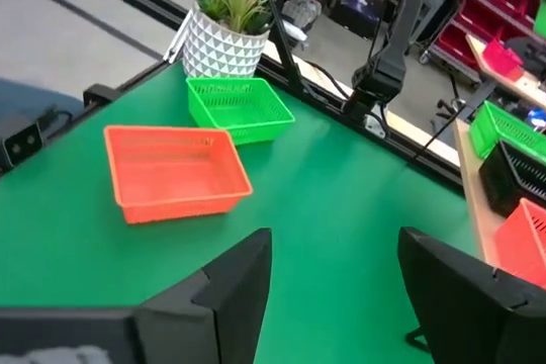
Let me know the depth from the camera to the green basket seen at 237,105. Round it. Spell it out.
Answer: fifty-eight centimetres
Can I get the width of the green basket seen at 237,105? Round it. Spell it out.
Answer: sixteen centimetres
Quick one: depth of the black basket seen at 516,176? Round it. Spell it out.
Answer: forty-two centimetres
